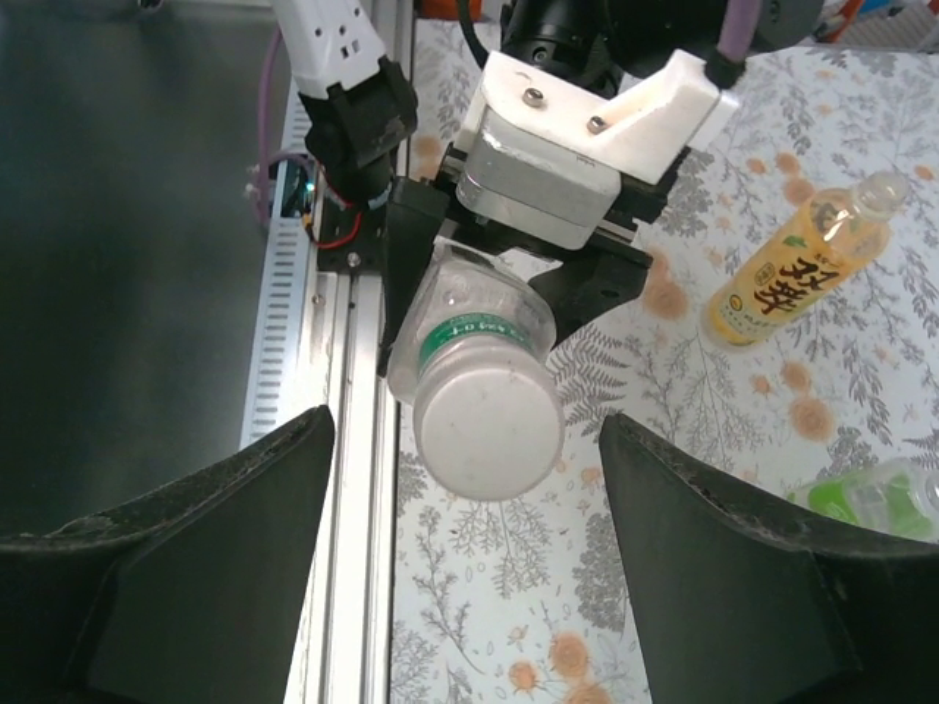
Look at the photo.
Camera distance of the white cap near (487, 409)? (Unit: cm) about 14.6 centimetres
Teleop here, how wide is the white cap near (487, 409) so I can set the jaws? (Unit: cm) about 3.8 centimetres
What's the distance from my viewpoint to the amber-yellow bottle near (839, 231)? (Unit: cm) about 39.1 centimetres
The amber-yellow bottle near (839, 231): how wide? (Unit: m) about 0.059 metres
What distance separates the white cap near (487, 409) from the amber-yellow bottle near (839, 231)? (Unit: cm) about 36.1 centimetres
